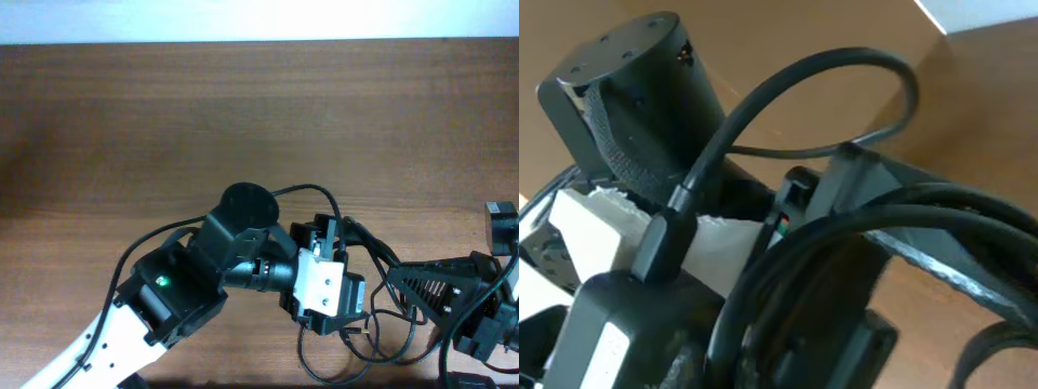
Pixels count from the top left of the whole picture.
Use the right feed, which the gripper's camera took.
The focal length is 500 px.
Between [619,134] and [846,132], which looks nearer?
[619,134]

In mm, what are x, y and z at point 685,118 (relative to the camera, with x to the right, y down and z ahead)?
(-40, -32, 210)

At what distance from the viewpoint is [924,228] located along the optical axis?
139mm

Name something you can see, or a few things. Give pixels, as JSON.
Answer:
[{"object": "cords", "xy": [951, 218]}]

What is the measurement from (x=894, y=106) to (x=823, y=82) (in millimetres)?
159

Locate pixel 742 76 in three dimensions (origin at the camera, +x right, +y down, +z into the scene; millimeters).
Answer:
(-72, -233, 989)

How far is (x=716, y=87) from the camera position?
0.975 metres

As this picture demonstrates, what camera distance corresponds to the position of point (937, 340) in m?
0.617

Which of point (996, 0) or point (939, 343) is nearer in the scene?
point (939, 343)

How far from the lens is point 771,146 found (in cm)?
103.3

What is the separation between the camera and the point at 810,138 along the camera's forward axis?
1.062 meters

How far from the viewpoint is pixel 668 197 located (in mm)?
215

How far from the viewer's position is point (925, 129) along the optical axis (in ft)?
3.084

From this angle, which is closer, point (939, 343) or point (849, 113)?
point (939, 343)

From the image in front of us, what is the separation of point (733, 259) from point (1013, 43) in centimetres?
87.4

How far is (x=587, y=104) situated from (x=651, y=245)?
9.1 centimetres

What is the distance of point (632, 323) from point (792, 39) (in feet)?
3.136

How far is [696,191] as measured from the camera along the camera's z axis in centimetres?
15.7
